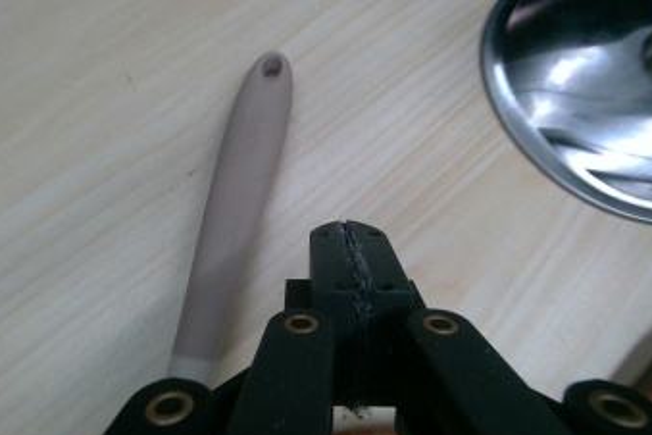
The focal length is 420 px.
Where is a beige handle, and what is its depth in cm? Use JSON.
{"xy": [260, 112], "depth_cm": 16.4}
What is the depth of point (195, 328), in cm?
13.9
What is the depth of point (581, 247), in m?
0.171
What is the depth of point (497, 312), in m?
0.159
